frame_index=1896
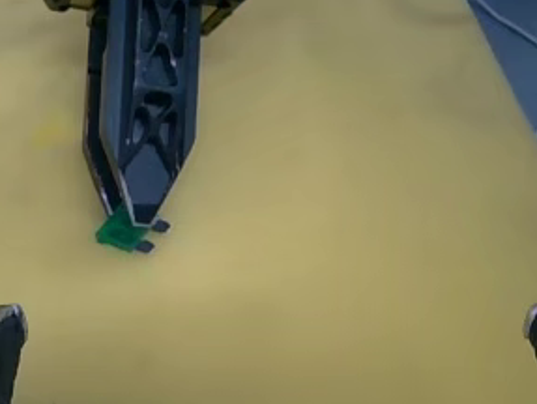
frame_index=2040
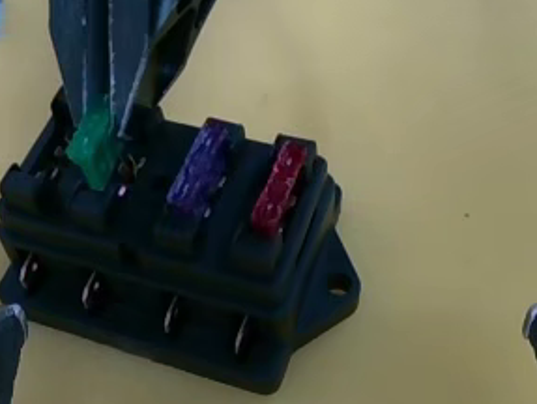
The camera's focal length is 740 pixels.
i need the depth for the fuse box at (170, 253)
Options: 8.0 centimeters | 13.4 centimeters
13.4 centimeters
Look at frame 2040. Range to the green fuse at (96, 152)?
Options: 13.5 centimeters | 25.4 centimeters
13.5 centimeters
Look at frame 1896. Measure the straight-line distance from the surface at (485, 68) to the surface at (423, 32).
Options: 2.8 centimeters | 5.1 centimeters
2.8 centimeters
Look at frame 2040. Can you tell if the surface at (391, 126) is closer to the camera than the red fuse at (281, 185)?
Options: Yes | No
No
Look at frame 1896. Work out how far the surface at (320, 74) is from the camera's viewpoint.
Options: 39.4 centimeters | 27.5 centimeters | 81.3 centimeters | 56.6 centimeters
27.5 centimeters
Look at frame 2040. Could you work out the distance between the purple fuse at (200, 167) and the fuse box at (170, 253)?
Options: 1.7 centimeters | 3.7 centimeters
1.7 centimeters
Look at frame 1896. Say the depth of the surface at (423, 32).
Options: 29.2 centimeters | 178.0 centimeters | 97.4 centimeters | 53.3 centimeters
29.2 centimeters
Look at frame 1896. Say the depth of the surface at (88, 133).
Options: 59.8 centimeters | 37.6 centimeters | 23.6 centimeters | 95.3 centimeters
23.6 centimeters
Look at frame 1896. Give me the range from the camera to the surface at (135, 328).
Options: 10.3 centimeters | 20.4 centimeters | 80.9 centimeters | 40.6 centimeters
20.4 centimeters
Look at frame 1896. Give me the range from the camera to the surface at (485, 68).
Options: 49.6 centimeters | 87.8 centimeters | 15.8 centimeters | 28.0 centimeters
28.0 centimeters
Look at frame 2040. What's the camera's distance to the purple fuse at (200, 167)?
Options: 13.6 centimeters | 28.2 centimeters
13.6 centimeters
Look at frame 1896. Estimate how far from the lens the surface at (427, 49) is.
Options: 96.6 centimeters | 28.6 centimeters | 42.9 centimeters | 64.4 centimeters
28.6 centimeters
